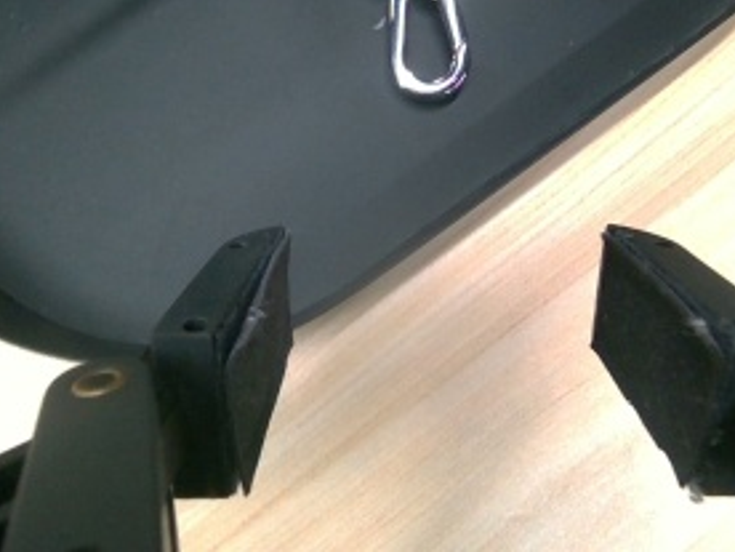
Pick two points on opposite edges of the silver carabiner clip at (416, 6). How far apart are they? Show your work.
True span ≈ 2.0 cm
Edges: (389, 10), (455, 1)
Span in pixels = sqrt((455 - 389)^2 + (10 - 1)^2) = 67 px
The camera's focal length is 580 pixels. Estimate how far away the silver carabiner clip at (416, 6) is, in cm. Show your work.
Depth = focal length * true span / span in pixels = 580 * 2.0 / 67 = 17.3 cm
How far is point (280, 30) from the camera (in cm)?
16.9
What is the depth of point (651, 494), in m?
0.170
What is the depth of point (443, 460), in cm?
16.5
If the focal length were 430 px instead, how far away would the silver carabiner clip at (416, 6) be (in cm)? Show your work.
Depth = focal length * true span / span in pixels = 430 * 2.0 / 67 = 12.8 cm
